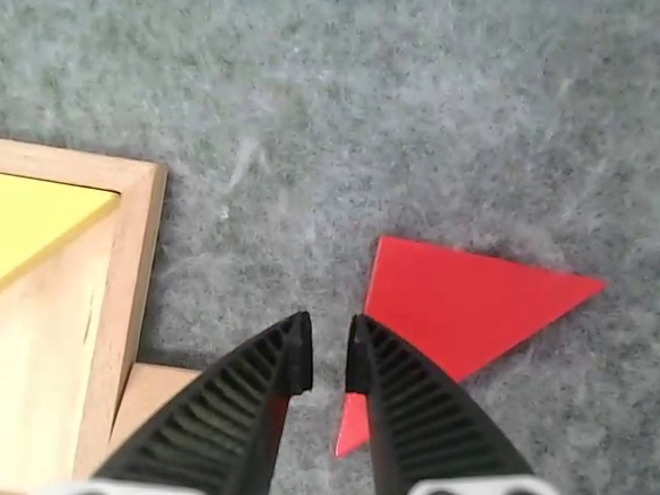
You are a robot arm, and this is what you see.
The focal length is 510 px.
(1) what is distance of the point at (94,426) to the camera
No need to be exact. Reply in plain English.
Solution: The distance from the camera to the point at (94,426) is 16 cm.
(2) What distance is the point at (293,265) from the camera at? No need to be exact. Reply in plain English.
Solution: Relative to the camera, the point at (293,265) sits at a depth of 16 cm.
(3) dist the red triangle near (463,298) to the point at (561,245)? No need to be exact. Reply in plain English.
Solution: Going straight from the red triangle near (463,298) to the point at (561,245) covers 4 cm.
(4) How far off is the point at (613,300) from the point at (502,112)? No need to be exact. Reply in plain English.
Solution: Measured in 3D, the distance from the point at (502,112) to the point at (613,300) is 7 cm.
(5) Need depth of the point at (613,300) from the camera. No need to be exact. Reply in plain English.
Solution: Looking through the camera, the point at (613,300) is about 15 cm away.
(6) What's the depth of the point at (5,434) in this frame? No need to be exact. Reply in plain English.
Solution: The point at (5,434) sits 16 cm from the camera.
